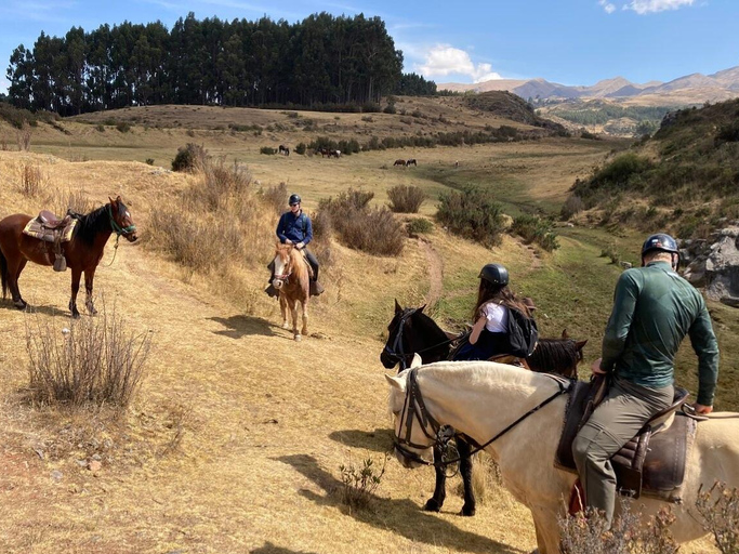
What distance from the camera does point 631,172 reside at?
35985mm

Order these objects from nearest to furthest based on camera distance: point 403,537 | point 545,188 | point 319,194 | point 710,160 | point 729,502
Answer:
point 729,502
point 403,537
point 319,194
point 710,160
point 545,188

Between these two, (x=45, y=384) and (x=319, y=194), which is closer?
(x=45, y=384)

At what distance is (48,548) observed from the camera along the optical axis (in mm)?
3505

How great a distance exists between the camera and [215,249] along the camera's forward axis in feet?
45.1

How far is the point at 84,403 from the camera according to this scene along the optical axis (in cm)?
523

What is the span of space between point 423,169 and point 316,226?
30735 mm

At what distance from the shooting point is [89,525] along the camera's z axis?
151 inches

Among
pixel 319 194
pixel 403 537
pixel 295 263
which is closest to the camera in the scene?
pixel 403 537

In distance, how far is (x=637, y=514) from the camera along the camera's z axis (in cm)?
337

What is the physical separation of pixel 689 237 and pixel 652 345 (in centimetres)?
2377

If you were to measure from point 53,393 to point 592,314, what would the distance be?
1368 cm

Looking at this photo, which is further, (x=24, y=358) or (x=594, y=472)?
(x=24, y=358)

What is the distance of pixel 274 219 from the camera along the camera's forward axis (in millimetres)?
17637

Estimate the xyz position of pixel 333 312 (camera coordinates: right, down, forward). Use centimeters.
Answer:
(-89, 88, 1386)

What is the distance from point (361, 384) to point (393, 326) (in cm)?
201

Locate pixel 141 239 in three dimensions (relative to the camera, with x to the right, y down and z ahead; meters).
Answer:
(-5.78, -0.95, 14.06)

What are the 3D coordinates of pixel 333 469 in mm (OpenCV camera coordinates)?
(-364, 1967, 5635)

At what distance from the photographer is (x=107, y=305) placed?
9820 millimetres

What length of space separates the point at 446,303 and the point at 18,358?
11206 millimetres

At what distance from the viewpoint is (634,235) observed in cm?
2720

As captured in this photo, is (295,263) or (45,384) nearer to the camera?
(45,384)

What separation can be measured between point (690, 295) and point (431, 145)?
6223 cm
